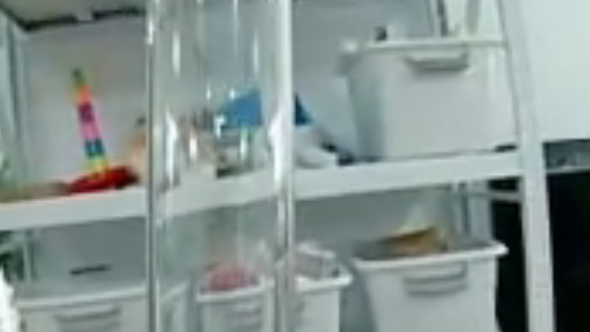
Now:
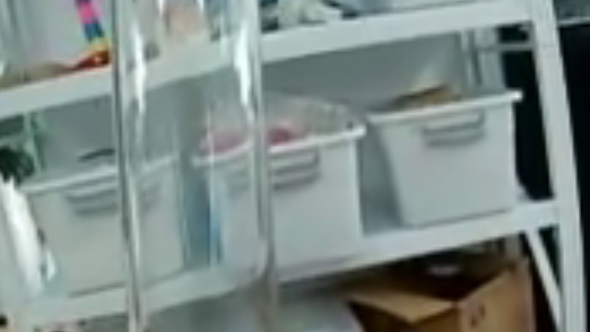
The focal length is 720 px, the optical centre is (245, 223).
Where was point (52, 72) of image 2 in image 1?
[51, 191]
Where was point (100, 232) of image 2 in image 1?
out of view
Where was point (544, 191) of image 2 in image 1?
out of view
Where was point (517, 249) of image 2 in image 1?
out of view
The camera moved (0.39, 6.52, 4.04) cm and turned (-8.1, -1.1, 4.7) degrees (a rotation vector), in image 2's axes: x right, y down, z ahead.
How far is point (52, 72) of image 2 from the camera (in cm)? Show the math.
Same point in image 1: (51, 191)
Lens distortion: too large to triangulate
Depth ≈ 131.8 cm
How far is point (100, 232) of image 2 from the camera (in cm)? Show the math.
Same point in image 1: out of view, so can't triangulate
Depth ≈ 133.8 cm
